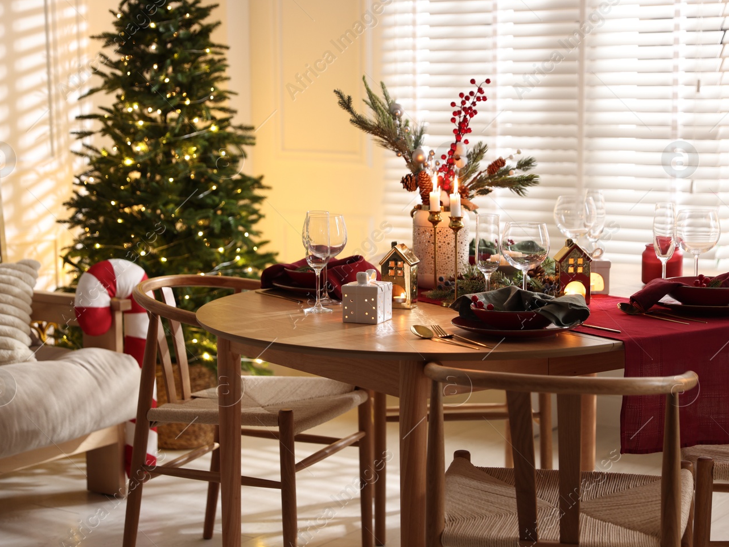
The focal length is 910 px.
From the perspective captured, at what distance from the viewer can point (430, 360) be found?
5.49ft

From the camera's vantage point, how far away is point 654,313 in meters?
1.97

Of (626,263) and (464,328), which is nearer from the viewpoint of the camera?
(464,328)

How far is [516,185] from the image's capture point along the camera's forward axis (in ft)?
7.43

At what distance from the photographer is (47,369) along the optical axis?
278 centimetres

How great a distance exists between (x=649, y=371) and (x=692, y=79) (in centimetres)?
204

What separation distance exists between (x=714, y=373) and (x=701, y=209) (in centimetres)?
55

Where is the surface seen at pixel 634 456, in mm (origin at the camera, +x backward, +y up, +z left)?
(-3345, -666, -979)

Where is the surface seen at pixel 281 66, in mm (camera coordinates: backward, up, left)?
(-4281, 973, 388)

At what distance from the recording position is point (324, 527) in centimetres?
278

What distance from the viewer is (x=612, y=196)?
3.62 m

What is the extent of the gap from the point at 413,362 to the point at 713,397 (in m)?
0.64

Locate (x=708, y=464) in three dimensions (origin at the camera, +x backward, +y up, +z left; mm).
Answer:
(-1831, -378, -683)

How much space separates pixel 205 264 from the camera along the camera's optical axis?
11.4 ft

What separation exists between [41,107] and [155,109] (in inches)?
39.8

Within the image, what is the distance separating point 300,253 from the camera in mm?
4337

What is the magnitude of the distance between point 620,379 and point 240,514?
1.11 m

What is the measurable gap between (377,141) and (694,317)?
2.92 ft

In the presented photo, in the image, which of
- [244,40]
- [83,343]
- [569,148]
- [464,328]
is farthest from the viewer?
[244,40]

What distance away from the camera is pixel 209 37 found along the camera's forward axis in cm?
368

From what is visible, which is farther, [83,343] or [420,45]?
[420,45]

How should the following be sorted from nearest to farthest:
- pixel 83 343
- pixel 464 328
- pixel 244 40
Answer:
pixel 464 328
pixel 83 343
pixel 244 40

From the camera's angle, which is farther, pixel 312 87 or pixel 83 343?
pixel 312 87
